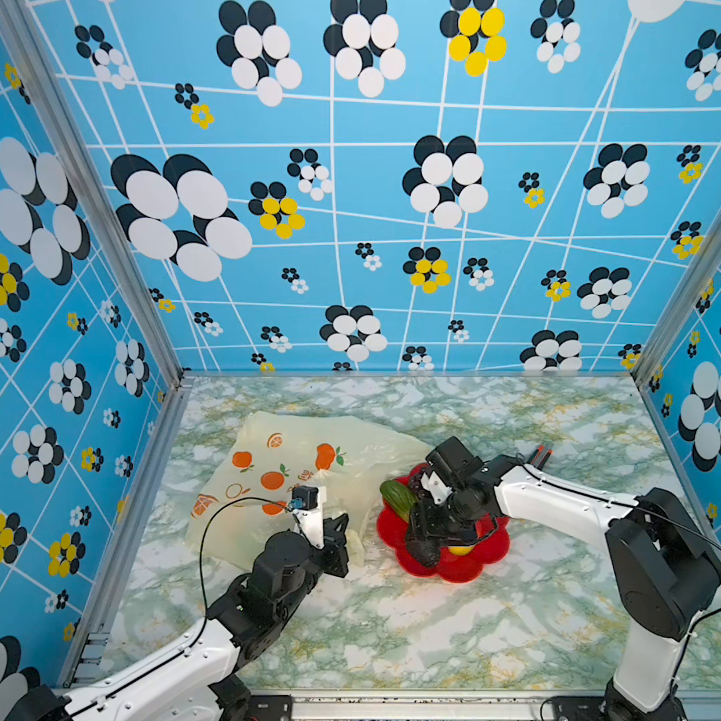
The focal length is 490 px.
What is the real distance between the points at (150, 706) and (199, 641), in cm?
8.2
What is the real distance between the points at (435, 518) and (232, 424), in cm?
56.0
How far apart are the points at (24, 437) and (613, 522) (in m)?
0.838
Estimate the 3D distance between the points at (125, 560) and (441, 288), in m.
0.862
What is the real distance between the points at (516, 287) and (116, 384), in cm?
88.8
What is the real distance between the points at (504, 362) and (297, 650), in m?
0.828
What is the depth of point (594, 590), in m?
0.890
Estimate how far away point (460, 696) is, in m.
0.785
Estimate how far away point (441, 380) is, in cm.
122.5
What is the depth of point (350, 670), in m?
0.804
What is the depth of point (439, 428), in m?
1.126
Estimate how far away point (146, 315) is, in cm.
109.8
